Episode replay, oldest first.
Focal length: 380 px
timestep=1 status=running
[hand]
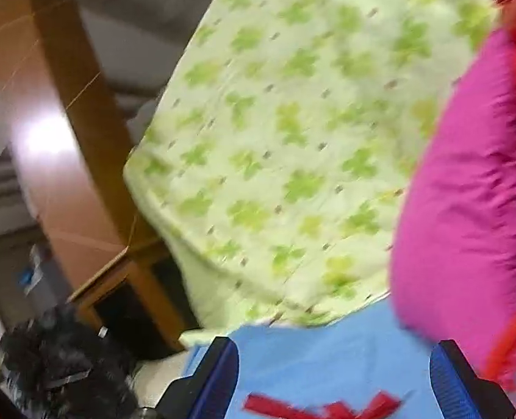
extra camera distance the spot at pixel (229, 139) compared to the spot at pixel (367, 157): 0.2 m
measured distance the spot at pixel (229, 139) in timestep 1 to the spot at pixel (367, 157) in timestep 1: 0.5 m
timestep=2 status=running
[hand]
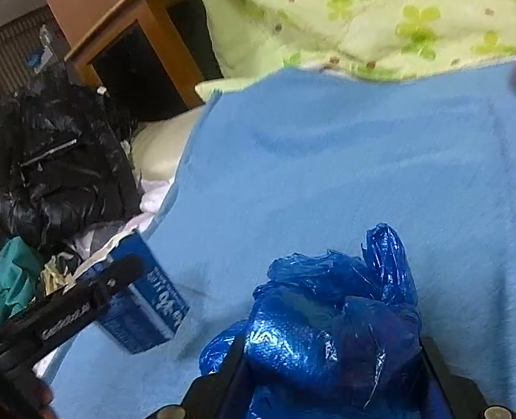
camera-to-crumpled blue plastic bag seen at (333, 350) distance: 0.1 m
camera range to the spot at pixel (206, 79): 1.0 m
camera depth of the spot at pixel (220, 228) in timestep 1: 1.2 m
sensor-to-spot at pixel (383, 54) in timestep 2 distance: 0.7 m
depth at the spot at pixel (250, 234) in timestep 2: 0.4 m
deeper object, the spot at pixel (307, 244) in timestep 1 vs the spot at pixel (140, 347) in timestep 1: the spot at pixel (140, 347) in timestep 1
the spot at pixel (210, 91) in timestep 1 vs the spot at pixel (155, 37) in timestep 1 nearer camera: the spot at pixel (210, 91) in timestep 1
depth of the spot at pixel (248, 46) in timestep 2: 1.0 m
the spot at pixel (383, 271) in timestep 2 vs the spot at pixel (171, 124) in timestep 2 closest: the spot at pixel (383, 271) in timestep 2
